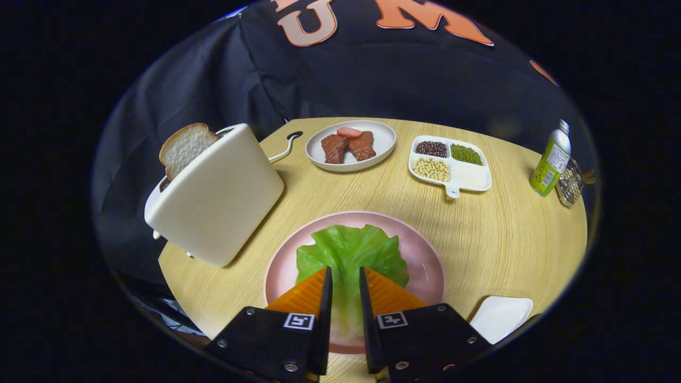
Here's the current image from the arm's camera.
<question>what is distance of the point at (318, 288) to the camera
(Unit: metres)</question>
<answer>0.106 m</answer>
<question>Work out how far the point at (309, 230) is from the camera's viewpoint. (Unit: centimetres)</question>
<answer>21.9 cm</answer>
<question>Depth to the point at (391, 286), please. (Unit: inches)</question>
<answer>4.1 in</answer>
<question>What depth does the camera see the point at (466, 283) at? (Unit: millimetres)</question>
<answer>151 mm</answer>
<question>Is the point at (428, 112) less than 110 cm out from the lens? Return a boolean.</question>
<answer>true</answer>
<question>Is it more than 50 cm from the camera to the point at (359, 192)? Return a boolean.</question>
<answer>false</answer>
